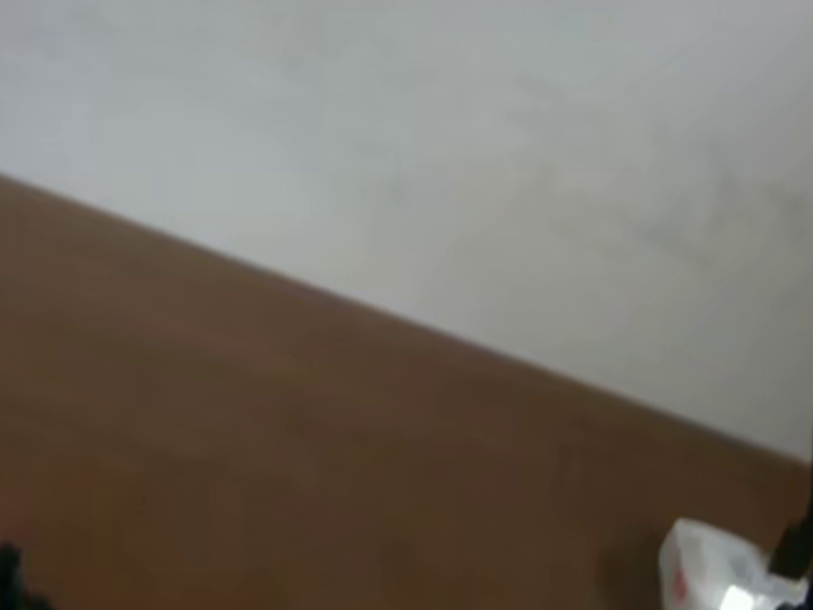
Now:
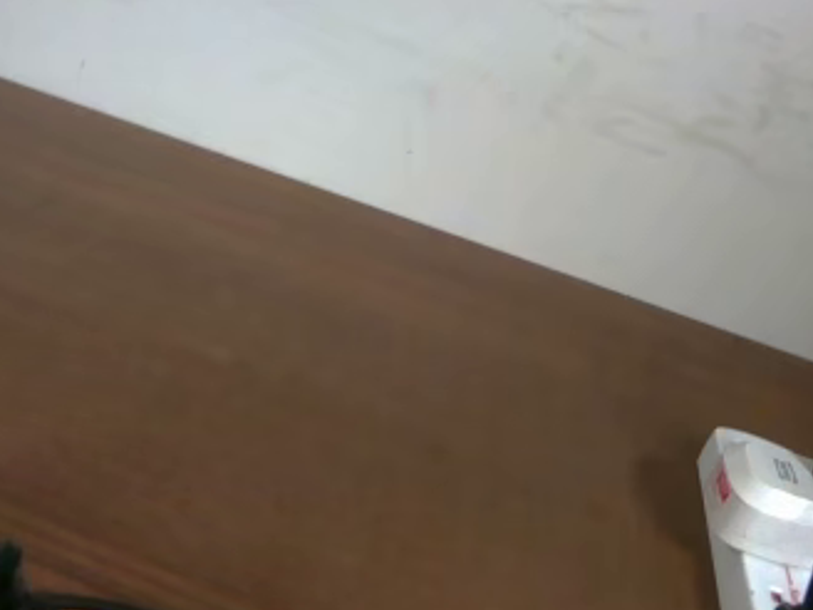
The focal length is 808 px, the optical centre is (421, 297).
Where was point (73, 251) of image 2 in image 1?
[47, 346]
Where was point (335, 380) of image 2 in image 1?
[303, 476]
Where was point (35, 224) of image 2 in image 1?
[11, 318]
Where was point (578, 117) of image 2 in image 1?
[542, 216]
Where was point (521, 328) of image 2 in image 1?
[487, 421]
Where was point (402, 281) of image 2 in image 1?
[371, 374]
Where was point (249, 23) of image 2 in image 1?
[227, 123]
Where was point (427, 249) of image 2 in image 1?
[396, 341]
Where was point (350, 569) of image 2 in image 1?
out of view
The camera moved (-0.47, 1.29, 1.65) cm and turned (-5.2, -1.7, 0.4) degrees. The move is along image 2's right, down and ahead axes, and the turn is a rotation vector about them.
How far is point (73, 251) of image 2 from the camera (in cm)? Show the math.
In image 1: (47, 346)
Lens distortion: small
Corrected for the turn = (47, 346) rotated by (5.2, 1.7, -0.4) degrees = (76, 275)
Shift in y = 275 - 251 = 24 px
Pixels from centre = 275 - 297 = -22 px
Depth = (focal length · move down - pixels from centre · move ahead) / shift = (808 · 1.29 - (-22) · 1.65) / 24 = (1042.32 - (-36.3)) / 24 = 1078.62 / 24 = 44.9 cm
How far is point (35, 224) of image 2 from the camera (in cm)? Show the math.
In image 1: (11, 318)
Lens distortion: small
Corrected for the turn = (11, 318) rotated by (5.2, 1.7, -0.4) degrees = (40, 248)
Shift in y = 248 - 224 = 24 px
Pixels from centre = 248 - 297 = -49 px
Depth = (focal length · move down - pixels from centre · move ahead) / shift = (808 · 1.29 - (-49) · 1.65) / 24 = (1042.32 - (-80.85)) / 24 = 1123.17 / 24 = 46.8 cm
